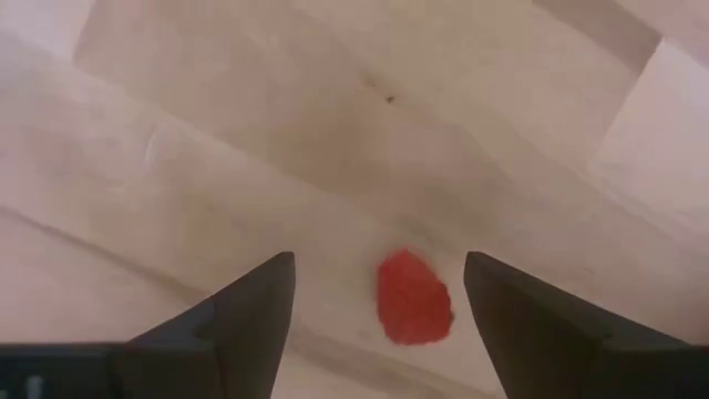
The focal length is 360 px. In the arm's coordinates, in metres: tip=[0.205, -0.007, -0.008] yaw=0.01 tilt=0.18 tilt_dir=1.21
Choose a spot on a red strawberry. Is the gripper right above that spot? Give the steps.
Red strawberry: at (412, 293)
Spot straight below the gripper: (378, 247)
Gap right in the image ≈ 0.011 m
Gap up in the image ≈ -0.014 m
Image right, in the arm's axes = (cos(yaw), sin(yaw)) = (cos(0.01), sin(0.01)) = (1.000, 0.010)
Image up, in the arm's axes = (-sin(yaw), cos(yaw)) = (-0.010, 1.000)
Move = gap right · image right + gap up · image up = 0.011 · (1.000, 0.010) + (-0.014) · (-0.010, 1.000) = (0.011, -0.014) m
Goal = tip + move = (0.205, -0.007) + (0.011, -0.014) = (0.216, -0.021) m
Distance to move = √(0.011² + (-0.014)²) = 0.018 m
Lined up (within 0.02 m)? 0.018 < 0.02, so yes
